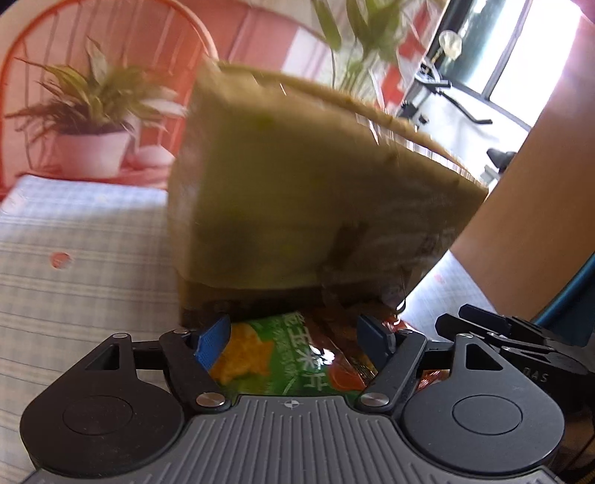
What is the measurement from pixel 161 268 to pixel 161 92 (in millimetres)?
298

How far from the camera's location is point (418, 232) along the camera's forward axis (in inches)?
9.41

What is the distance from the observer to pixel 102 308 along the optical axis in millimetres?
223

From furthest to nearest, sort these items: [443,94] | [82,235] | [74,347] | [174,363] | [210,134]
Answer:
[443,94] → [82,235] → [74,347] → [210,134] → [174,363]

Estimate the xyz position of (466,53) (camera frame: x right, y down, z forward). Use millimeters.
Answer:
(1118, -1275, 1154)

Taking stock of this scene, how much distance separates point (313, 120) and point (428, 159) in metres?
0.10

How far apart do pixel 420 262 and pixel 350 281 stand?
0.09 metres

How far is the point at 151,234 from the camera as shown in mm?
318

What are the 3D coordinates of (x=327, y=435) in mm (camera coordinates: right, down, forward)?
(7, 38, 49)

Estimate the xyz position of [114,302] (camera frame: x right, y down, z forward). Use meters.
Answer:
(-0.178, 0.050, 0.234)

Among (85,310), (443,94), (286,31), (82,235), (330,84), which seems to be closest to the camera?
(85,310)

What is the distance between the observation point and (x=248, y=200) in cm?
16.0

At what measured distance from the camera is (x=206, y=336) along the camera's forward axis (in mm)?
102

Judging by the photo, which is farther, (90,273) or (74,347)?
(90,273)

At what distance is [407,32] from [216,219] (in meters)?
0.67

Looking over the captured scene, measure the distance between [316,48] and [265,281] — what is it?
478mm

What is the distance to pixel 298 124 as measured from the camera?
0.434ft

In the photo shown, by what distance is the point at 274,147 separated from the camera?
5.48 inches

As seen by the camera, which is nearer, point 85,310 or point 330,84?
point 85,310

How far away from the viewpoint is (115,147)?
0.38 m

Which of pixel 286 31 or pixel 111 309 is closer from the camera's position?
pixel 111 309

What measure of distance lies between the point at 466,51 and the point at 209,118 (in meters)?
1.97

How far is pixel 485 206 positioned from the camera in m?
0.57
